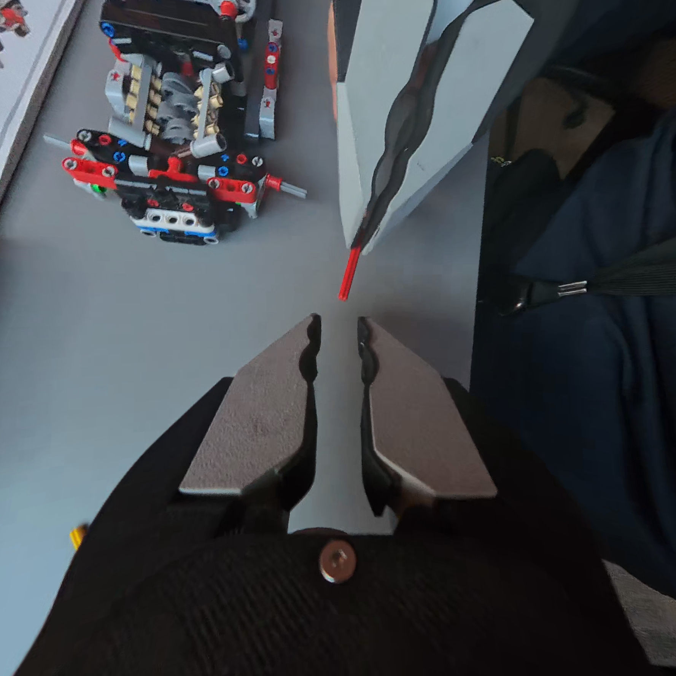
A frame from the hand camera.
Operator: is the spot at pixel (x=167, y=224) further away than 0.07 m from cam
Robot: yes
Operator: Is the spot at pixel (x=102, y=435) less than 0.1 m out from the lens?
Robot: no
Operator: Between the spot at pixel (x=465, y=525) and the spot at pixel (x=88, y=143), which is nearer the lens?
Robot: the spot at pixel (x=465, y=525)
